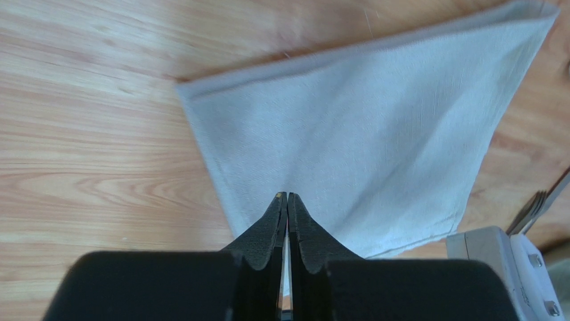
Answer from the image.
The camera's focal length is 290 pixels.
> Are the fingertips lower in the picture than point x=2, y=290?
no
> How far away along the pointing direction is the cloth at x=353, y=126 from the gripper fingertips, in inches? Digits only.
3.2
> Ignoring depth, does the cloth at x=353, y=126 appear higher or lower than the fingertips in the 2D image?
higher
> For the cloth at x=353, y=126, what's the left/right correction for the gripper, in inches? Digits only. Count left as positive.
-1.9
